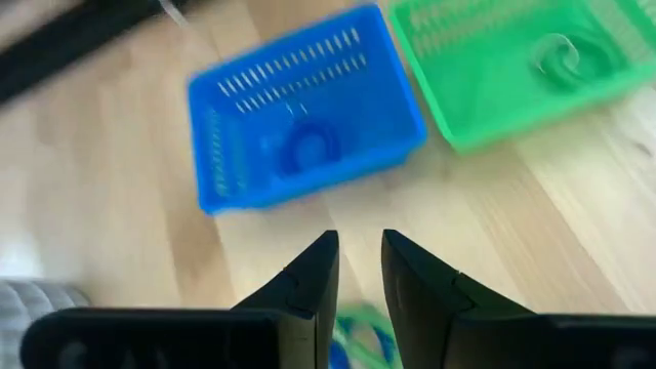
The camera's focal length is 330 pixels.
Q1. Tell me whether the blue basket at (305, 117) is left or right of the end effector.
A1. left

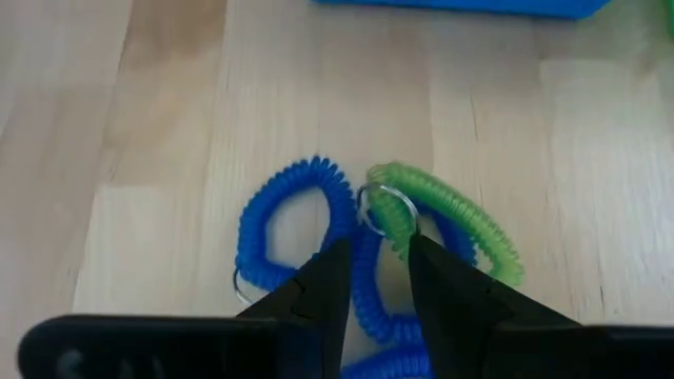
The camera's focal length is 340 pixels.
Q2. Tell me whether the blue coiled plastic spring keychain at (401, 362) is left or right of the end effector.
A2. right

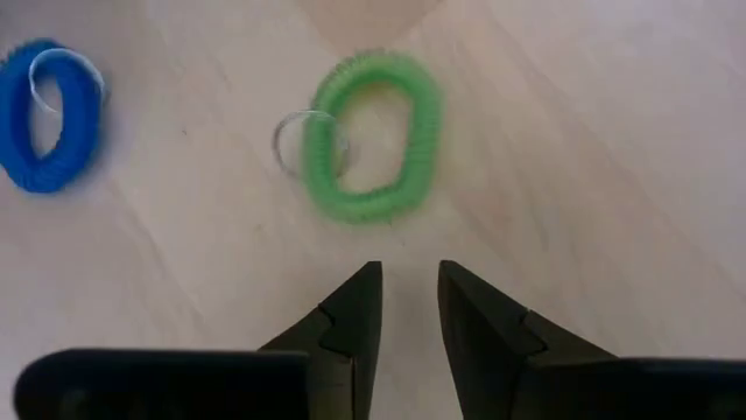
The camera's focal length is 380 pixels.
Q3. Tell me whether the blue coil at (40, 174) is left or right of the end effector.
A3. left

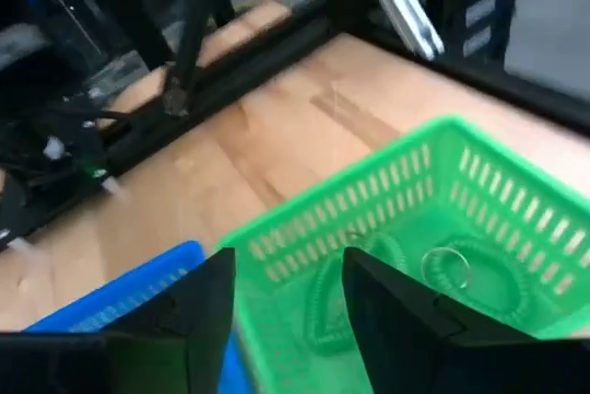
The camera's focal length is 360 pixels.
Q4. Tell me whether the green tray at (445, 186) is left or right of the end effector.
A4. right

